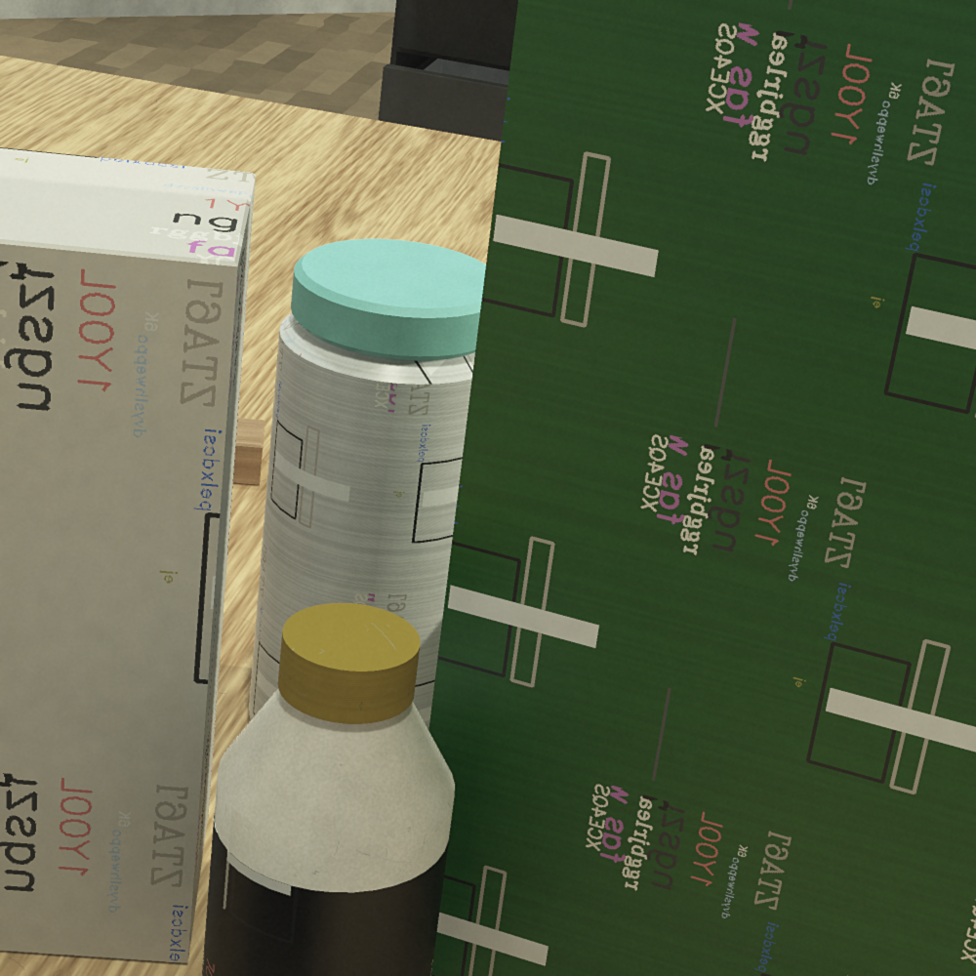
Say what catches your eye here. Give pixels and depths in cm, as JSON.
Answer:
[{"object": "jar", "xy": [367, 441], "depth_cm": 57.9}]

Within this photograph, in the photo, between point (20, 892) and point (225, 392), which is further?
point (20, 892)

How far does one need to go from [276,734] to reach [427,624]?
0.149 m

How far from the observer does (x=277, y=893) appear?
18.22 inches

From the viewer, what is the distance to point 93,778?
0.519m

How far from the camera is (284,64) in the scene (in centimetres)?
375.6

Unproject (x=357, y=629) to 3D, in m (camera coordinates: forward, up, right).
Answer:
(0.467, -0.031, -0.028)

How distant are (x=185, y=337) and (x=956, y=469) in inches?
6.63

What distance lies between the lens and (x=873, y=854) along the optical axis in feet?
1.578

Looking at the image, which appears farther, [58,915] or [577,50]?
[58,915]

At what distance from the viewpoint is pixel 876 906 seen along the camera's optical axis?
0.486 m

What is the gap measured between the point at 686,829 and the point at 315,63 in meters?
3.413

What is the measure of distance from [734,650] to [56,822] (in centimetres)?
17.4

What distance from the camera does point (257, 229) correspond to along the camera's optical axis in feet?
3.513

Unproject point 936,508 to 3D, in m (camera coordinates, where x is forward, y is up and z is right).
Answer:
(0.446, -0.004, 0.093)

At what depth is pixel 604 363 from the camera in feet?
1.506

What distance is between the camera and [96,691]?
509mm

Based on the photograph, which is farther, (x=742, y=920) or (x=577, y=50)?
(x=742, y=920)
